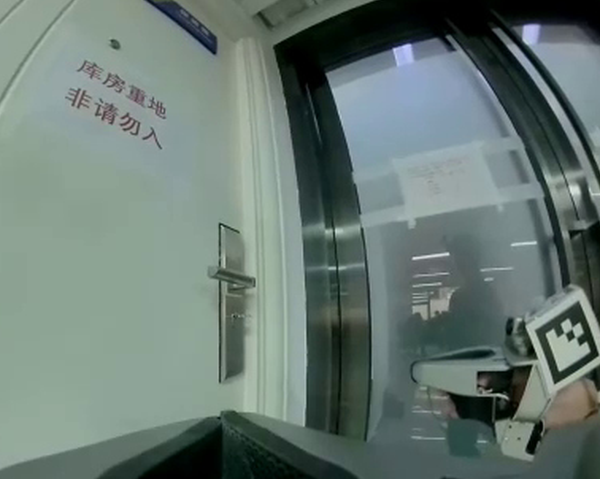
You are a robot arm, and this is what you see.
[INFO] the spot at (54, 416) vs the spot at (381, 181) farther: the spot at (381, 181)
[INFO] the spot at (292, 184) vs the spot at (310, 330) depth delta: 6 inches
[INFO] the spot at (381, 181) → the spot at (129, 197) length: 35 inches
